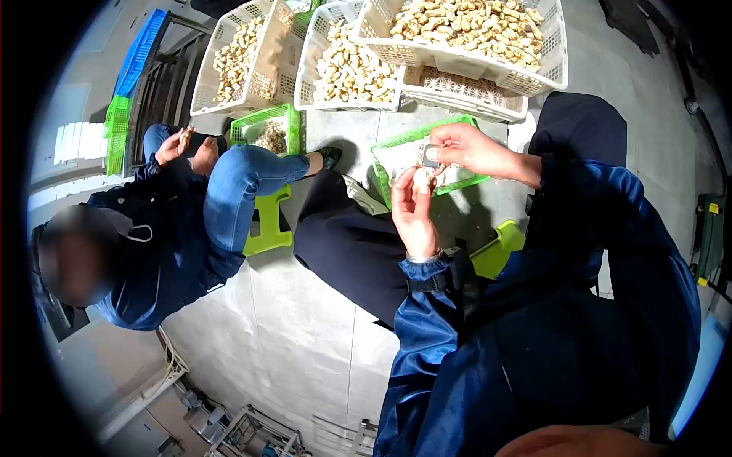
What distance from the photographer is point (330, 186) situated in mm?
506

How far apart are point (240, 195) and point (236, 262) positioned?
287 millimetres

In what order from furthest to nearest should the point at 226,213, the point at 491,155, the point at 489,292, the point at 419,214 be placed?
the point at 226,213, the point at 489,292, the point at 419,214, the point at 491,155

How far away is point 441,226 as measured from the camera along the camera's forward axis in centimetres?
79.3

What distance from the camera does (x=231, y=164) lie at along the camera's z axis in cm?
38.8

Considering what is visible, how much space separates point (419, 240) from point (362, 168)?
1.839 ft

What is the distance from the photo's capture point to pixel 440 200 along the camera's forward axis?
79.0cm

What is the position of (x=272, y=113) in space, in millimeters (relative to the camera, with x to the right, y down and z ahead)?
(-440, -458, 774)

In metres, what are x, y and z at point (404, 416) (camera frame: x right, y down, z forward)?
(0.030, 0.266, 0.251)

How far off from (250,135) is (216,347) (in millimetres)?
1527

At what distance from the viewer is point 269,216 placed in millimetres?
801

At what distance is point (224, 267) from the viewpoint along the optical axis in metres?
0.558

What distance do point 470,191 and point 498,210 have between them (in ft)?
0.402

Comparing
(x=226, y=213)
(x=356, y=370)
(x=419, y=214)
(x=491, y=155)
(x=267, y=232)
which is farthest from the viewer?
(x=356, y=370)

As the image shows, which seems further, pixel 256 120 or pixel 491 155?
pixel 256 120

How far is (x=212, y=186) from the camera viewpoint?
1.317 feet

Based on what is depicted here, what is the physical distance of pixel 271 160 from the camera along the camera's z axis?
18.36 inches

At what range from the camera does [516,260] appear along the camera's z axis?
1.312 ft

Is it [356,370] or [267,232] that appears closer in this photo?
[267,232]

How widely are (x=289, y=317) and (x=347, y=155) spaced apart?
815 millimetres

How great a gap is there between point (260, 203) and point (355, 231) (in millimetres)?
556

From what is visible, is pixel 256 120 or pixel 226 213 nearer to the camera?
pixel 226 213

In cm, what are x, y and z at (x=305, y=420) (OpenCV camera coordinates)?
(-60.4, 147.9, 127.8)
